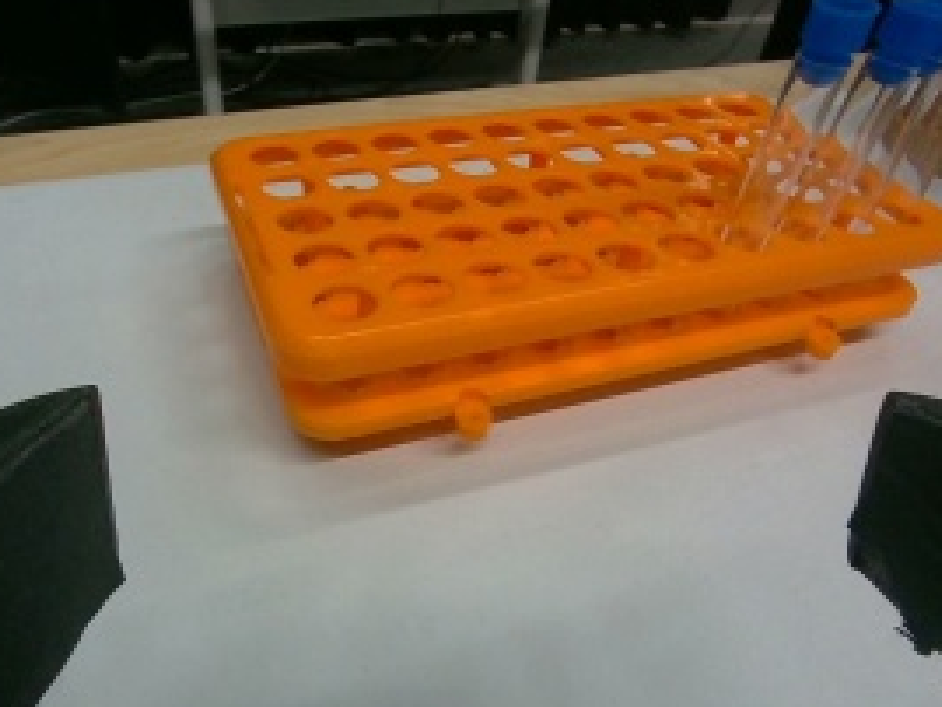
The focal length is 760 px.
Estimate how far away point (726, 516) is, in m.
0.226
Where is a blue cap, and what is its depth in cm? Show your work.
Position in the image: (845, 12)
Opposite edges: (803, 27), (859, 47)
Size in pixels = sqrt((859 - 803)^2 + (47 - 27)^2) = 59 px
Real size: about 1.5 cm
Depth = focal length * real size / size in pixels = 760 * 1.5 / 59 = 19.3 cm
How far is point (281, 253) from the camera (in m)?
0.226
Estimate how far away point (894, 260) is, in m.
0.258
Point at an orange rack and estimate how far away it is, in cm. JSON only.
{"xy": [488, 264], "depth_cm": 22.9}
